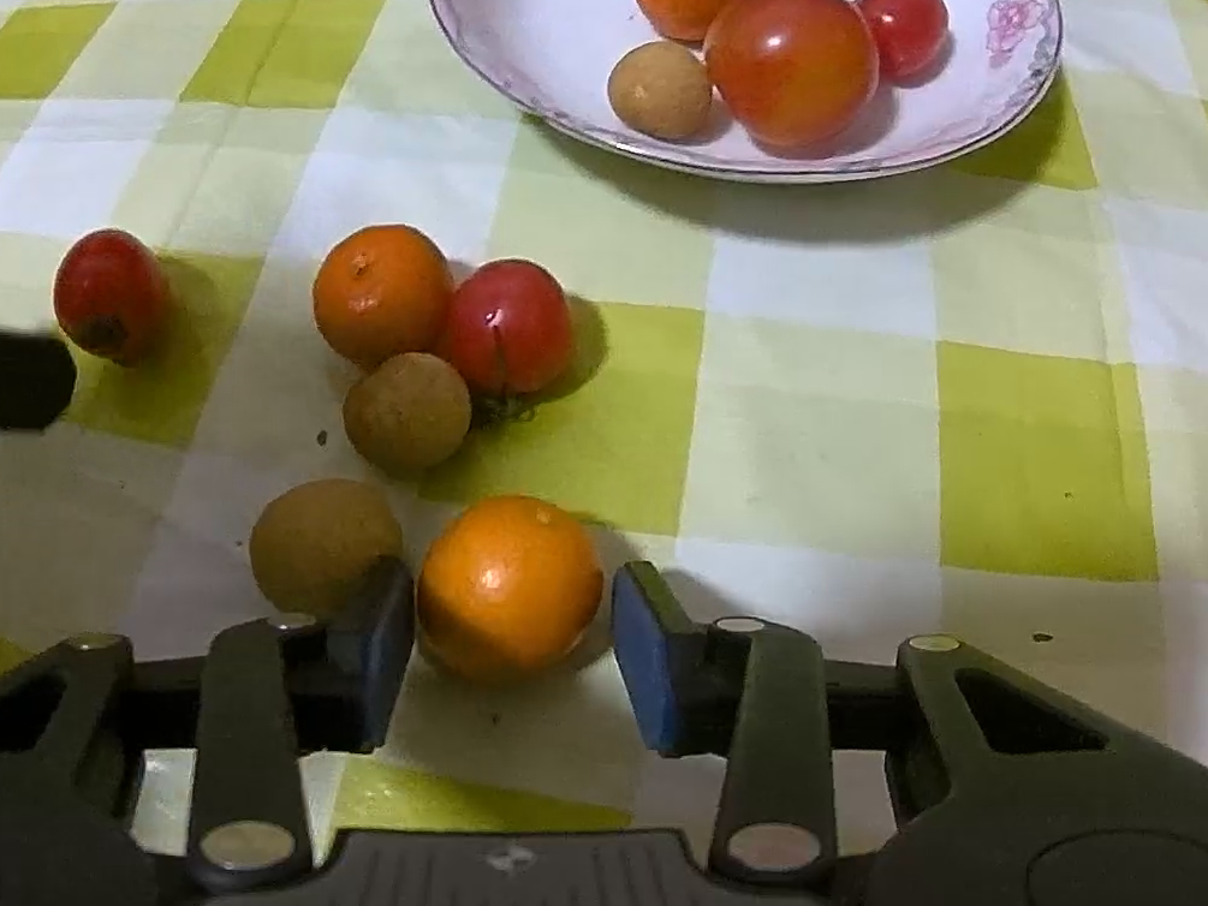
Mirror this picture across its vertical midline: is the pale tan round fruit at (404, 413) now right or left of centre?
Right.

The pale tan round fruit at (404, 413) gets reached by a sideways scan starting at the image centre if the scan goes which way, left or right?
Left.

